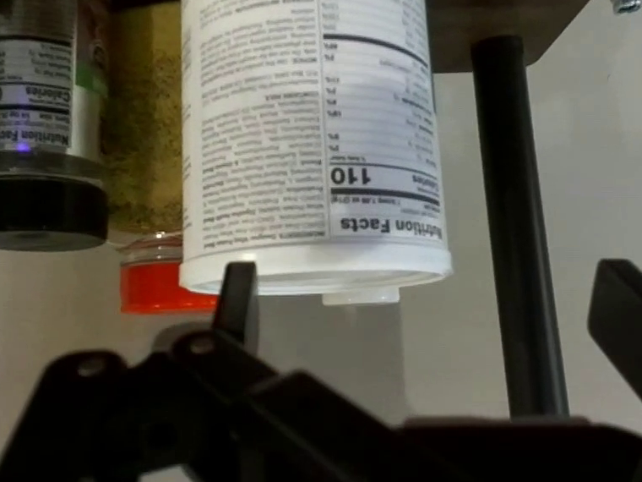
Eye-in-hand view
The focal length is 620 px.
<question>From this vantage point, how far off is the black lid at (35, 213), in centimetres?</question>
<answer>24.1 centimetres.</answer>
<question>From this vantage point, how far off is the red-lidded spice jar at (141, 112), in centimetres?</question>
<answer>28.5 centimetres.</answer>
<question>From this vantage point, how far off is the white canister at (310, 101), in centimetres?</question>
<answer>20.3 centimetres.</answer>
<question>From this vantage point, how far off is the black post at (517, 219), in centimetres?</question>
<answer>33.6 centimetres.</answer>
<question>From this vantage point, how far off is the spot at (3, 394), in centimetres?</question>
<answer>45.6 centimetres.</answer>
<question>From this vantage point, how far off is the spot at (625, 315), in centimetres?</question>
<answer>14.6 centimetres.</answer>
